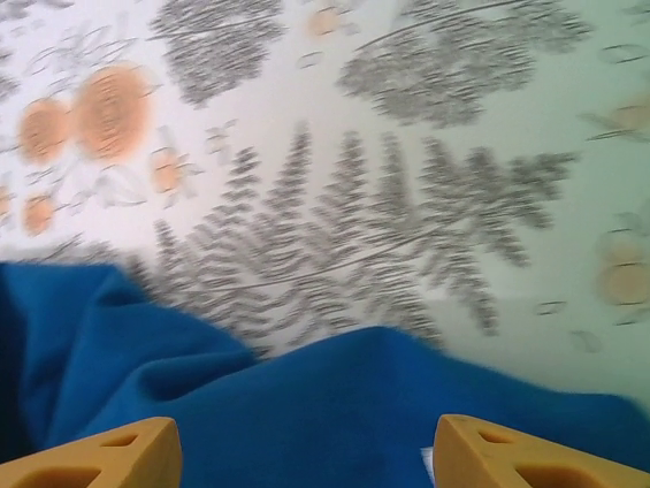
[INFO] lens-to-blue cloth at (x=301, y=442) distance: 0.12 m
